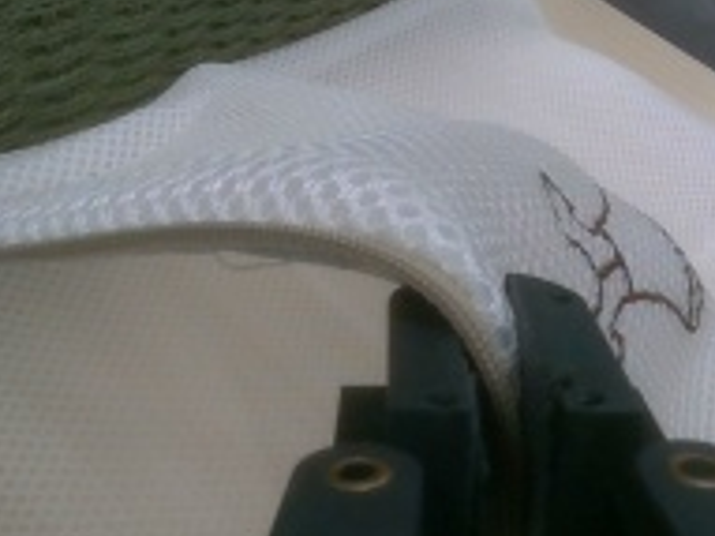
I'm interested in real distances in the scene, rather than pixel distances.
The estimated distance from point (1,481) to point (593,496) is 0.193 m.
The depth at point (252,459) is 0.239 m.
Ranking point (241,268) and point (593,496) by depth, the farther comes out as point (241,268).
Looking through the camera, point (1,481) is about 0.222 m away.
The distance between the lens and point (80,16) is 0.278 m.
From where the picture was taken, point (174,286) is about 0.274 m away.
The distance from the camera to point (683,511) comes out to 0.061 m.
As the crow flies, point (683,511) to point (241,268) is 0.230 m.
